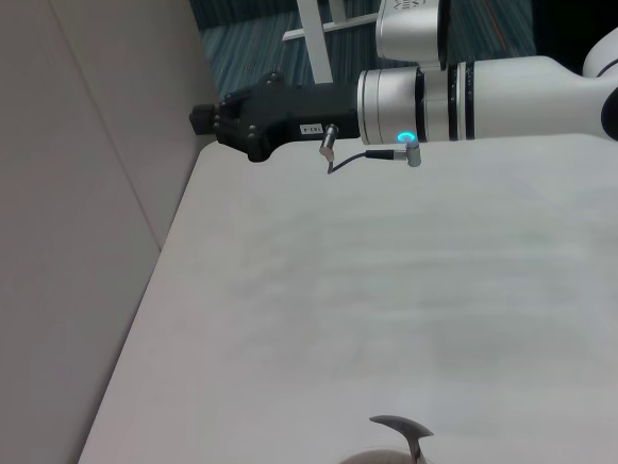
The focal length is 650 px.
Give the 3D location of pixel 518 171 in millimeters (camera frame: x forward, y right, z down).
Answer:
(656, 209, -60)

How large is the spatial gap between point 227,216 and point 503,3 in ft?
7.02

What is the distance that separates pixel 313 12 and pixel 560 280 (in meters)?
1.67

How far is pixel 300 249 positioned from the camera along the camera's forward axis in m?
0.63

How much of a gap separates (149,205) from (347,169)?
0.22m

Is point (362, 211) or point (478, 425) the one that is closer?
point (478, 425)

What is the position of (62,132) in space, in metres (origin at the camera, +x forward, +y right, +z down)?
(0.522, -0.199, -0.080)

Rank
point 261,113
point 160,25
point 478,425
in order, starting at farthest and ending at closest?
point 160,25 > point 261,113 > point 478,425

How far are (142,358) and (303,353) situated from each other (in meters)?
0.14

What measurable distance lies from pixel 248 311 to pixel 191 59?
1.409 feet

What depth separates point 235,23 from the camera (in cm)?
292.7

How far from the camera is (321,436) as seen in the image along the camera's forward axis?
0.46 m

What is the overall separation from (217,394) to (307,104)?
0.24 m

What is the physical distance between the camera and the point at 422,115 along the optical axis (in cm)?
47.6

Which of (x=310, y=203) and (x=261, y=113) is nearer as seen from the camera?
(x=261, y=113)

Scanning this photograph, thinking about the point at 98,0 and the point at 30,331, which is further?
the point at 98,0

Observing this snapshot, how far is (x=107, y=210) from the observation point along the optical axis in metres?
0.58

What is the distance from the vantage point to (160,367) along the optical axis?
54.7 centimetres

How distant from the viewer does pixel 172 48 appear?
0.80 metres

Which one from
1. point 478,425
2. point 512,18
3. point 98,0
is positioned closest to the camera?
point 478,425

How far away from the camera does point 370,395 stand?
0.48m

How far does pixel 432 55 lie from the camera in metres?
0.42

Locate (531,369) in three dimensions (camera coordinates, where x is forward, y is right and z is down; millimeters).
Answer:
(467, 157, 98)
